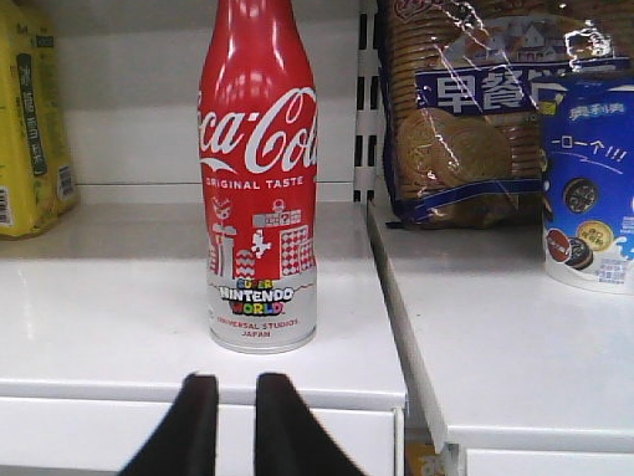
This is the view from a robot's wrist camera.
With the gripper as reference, the red-labelled bottle sits to the right.
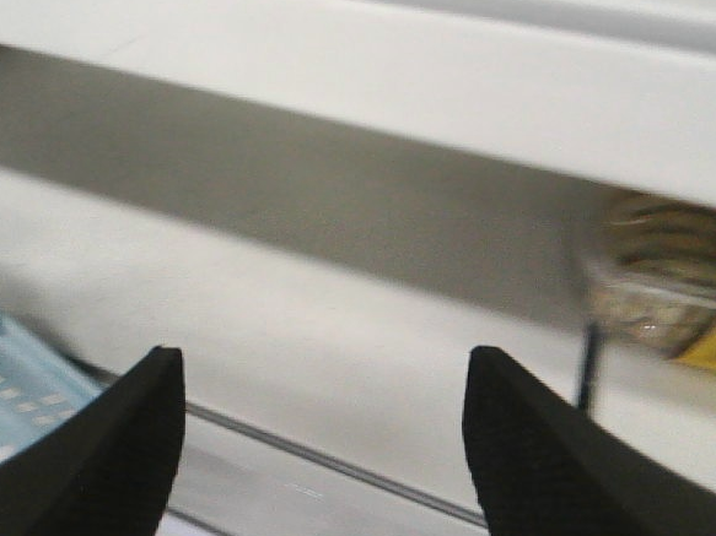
With the gripper as reference, the yellow label sits to the right.
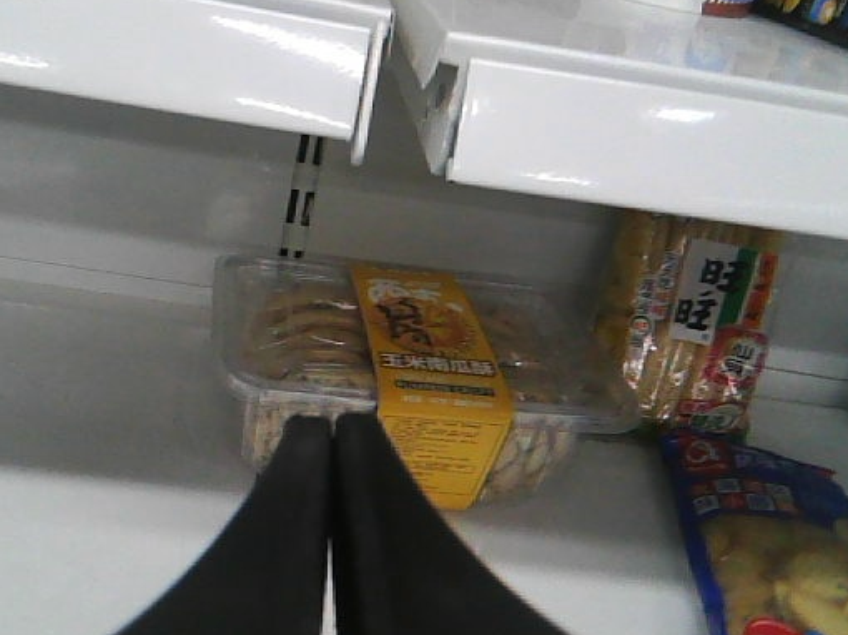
With the gripper as reference, the yellow label at x=444, y=404 sits to the right.
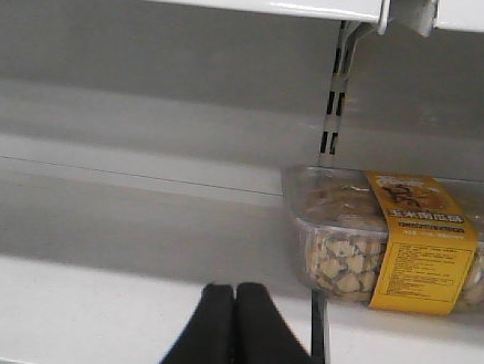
With the gripper as reference, the yellow label sits to the right.
